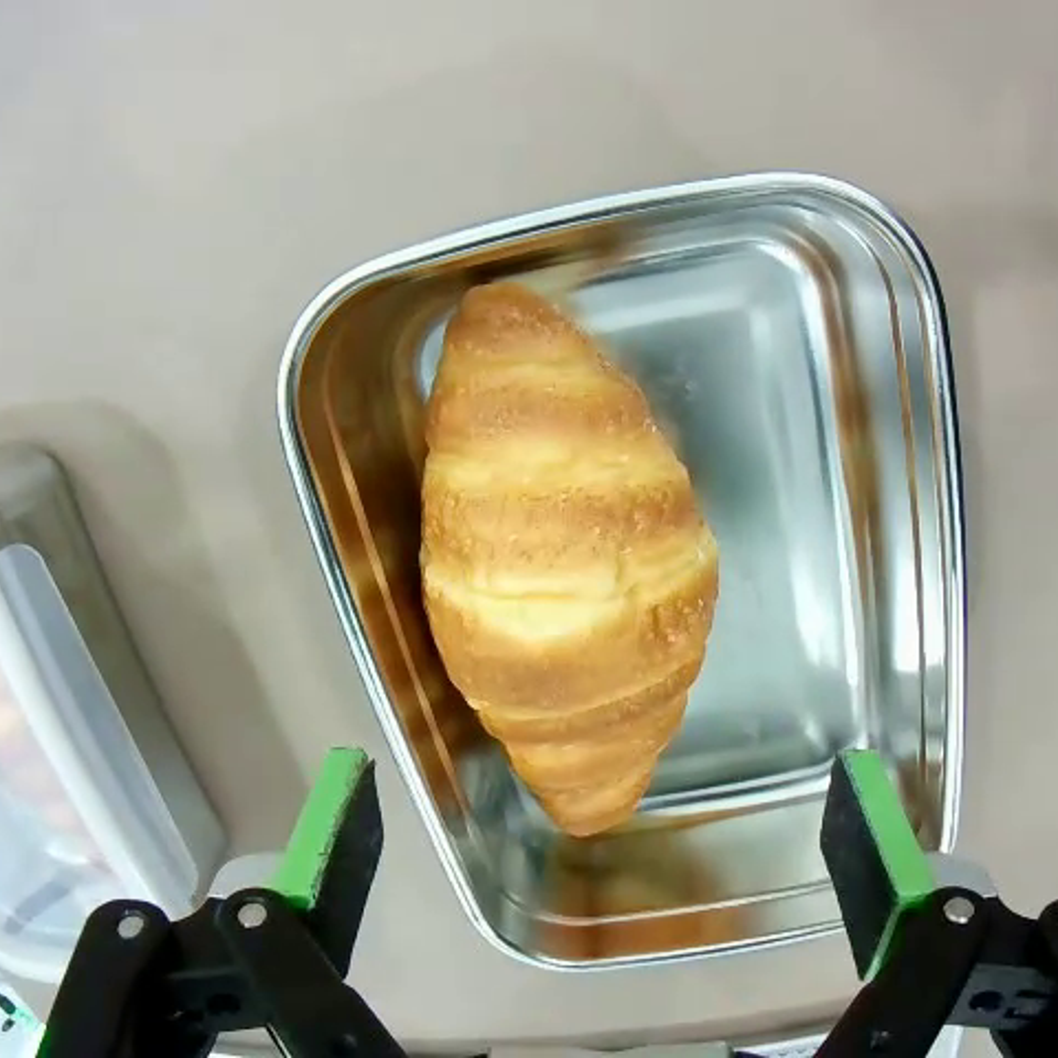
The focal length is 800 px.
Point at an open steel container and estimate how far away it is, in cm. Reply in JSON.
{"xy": [865, 441], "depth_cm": 18.7}
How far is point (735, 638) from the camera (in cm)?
22.3
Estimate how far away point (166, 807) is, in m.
0.210
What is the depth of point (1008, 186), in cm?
17.4
